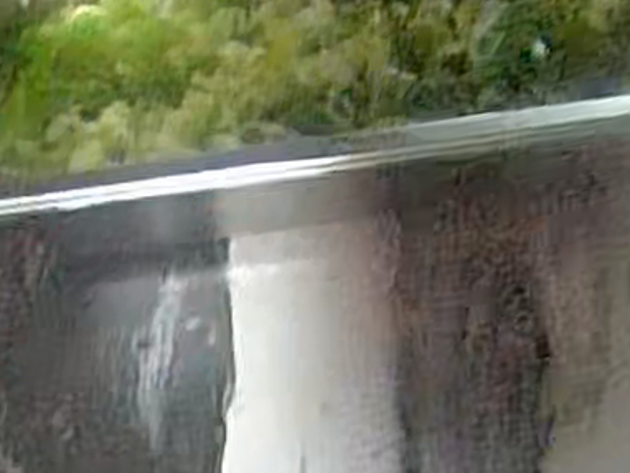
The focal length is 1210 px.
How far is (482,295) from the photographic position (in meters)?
0.47

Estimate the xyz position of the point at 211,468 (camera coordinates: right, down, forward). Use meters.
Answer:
(-0.037, 0.082, 0.440)

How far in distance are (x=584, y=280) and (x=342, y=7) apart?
14.1cm

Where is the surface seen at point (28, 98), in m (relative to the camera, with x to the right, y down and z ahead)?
(-0.112, -0.054, 0.467)

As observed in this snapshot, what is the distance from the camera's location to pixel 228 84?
1.518 feet

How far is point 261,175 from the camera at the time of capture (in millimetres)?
386

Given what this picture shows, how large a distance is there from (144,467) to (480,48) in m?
0.20

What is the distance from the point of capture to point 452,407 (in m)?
0.45

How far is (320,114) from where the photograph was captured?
0.45m

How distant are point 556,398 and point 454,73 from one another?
12.4 centimetres

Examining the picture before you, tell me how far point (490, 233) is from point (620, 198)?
5.2cm

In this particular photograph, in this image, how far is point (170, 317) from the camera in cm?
46.8

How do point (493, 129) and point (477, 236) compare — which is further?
point (477, 236)

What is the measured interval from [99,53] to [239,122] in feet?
0.22

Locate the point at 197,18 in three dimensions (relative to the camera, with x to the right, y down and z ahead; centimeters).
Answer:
(-4.7, -8.7, 48.2)

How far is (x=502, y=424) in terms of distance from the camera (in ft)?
1.46

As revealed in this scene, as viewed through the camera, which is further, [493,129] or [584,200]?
[584,200]

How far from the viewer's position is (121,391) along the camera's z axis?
0.45m

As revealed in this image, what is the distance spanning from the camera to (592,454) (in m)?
0.44

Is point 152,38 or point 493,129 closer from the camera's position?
point 493,129

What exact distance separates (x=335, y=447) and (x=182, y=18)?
0.583ft
